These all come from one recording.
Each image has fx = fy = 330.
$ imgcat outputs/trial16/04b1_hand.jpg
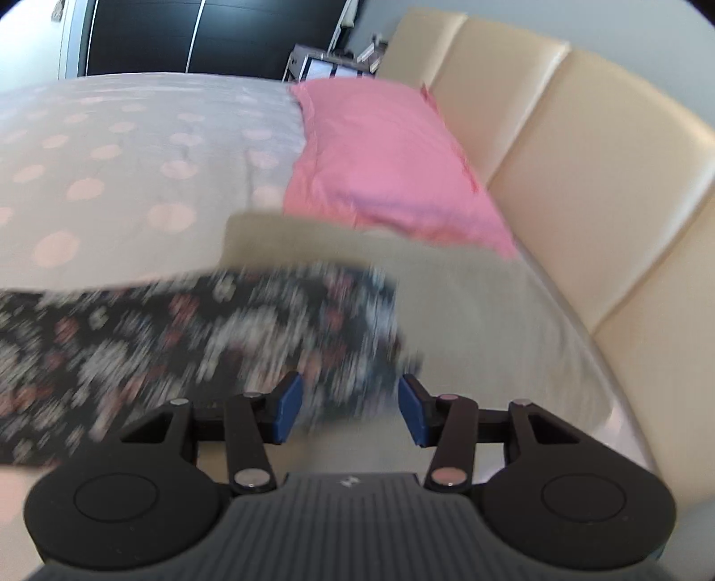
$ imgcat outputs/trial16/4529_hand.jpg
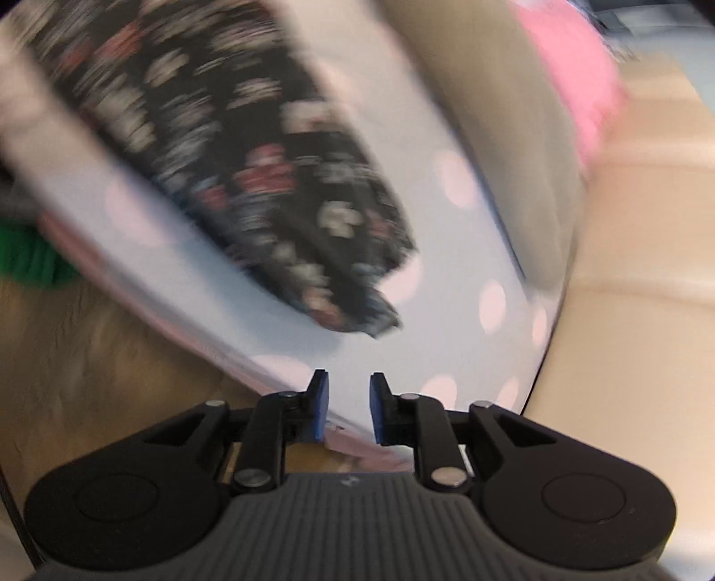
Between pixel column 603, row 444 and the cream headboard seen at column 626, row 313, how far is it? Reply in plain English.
I get 254 millimeters.
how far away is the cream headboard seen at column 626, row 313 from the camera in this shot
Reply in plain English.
That's 479 millimeters.
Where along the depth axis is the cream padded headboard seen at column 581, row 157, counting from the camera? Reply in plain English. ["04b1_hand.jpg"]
Estimated at 536 millimeters.
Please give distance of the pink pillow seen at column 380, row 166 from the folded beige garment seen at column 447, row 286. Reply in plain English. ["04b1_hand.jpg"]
Looks like 288 millimeters.
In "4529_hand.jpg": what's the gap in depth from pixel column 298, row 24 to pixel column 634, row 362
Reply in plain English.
Roughly 196 millimeters.
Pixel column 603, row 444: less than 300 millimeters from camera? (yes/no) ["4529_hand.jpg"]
No
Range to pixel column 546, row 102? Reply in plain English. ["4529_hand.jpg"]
386 millimeters from the camera.
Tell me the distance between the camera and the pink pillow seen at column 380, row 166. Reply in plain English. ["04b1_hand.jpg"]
It's 533 millimeters away.
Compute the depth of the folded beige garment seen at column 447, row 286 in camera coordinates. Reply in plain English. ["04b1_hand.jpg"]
345 millimeters from the camera.
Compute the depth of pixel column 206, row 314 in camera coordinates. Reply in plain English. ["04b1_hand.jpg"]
The depth is 237 millimeters.
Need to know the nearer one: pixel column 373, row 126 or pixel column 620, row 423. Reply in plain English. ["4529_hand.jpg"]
That would be pixel column 373, row 126.
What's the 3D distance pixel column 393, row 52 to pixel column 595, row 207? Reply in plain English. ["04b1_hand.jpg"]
approx 1090 millimeters
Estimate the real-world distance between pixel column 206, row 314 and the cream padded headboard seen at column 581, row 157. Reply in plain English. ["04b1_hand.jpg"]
Close to 736 millimeters.
